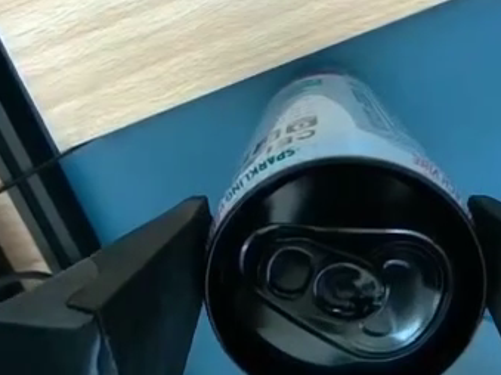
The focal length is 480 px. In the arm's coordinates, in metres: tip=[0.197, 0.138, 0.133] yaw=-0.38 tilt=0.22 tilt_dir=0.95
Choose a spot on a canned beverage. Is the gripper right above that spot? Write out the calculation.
Canned beverage: pixel (345, 265)
Spot straight below the gripper: (339, 221)
Error right in the picture ≈ -0.001 m
Error up in the picture ≈ -0.002 m
Picture right, in the arm's axes = (cos(yaw), sin(yaw)) = (cos(-0.38), sin(-0.38)) = (0.929, -0.371)
Picture up, in the arm's axes = (-sin(yaw), cos(yaw)) = (0.371, 0.929)
Move = error right × picture right + error up × picture up = -0.001 × (0.929, -0.371) + (-0.002) × (0.371, 0.929) = (-0.002, -0.001) m
New position = tip + move = (0.197, 0.138) + (-0.002, -0.001) = (0.195, 0.137) m
Distance to move = √((-0.002)² + (-0.001)²) = 0.002 m
Lined up (within 0.02 m)? 0.002 < 0.02, so yes
